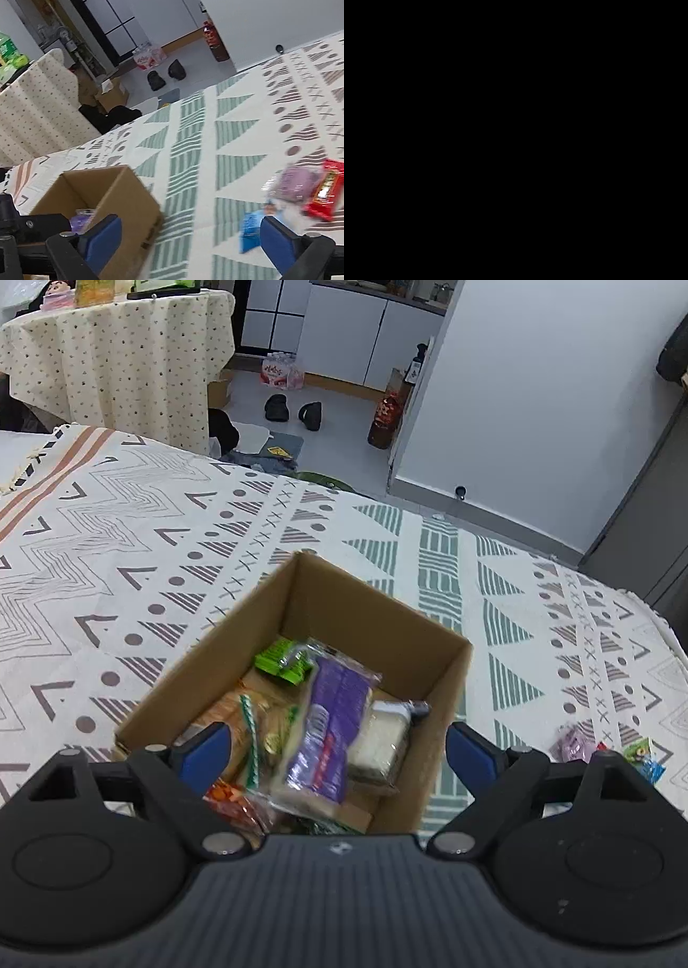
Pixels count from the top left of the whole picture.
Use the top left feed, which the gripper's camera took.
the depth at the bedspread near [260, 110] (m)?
~0.446 metres
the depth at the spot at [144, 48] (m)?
~2.620 metres
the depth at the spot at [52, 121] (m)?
~1.039 metres
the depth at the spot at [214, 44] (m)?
~1.849 metres
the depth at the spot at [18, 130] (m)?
~0.944 metres
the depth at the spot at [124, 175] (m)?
~0.335 metres
